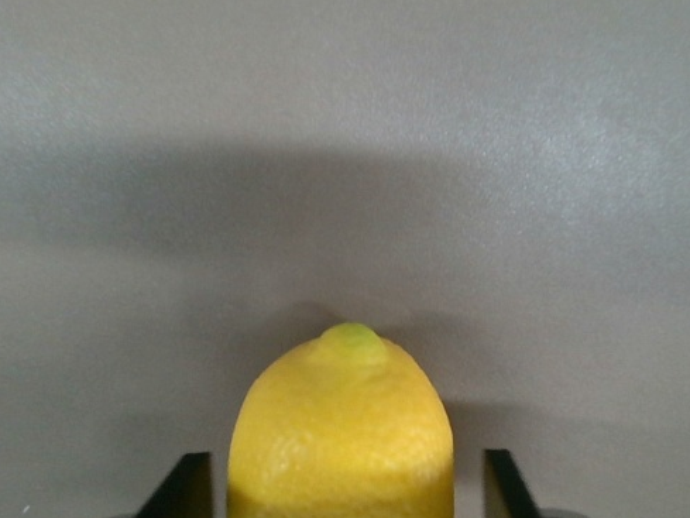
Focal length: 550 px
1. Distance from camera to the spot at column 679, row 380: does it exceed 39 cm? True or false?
false
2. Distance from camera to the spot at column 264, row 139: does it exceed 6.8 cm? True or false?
true
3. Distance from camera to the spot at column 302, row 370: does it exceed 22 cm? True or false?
false
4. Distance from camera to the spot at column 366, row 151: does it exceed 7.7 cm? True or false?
true
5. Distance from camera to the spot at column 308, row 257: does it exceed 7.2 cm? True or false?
true
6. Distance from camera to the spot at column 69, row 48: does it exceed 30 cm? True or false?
false
